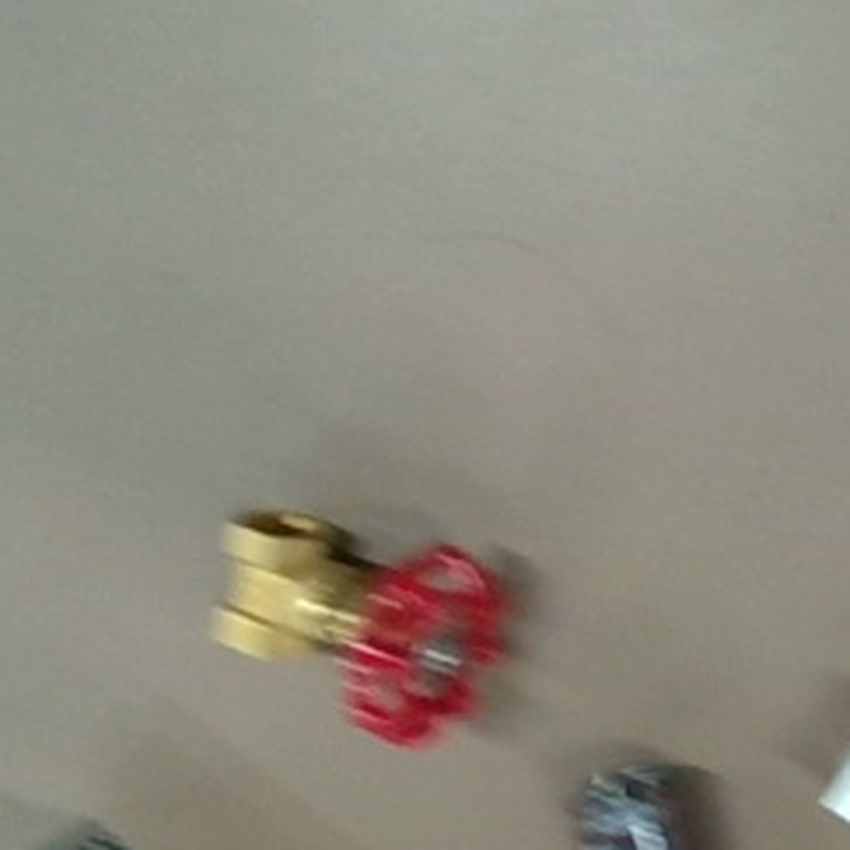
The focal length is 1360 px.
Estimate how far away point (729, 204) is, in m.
0.318
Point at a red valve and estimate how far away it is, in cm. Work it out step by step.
Position in the image: (428, 634)
Endpoints: (378, 735), (467, 557)
Apparent span = √((467 − 378)² + (735 − 557)²) = 199 px
True span ≈ 4.8 cm
Depth = focal length × true span ÷ apparent span = 1360 × 4.8 ÷ 199 = 32.8 cm
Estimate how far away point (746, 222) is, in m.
0.318
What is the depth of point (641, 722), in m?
0.355
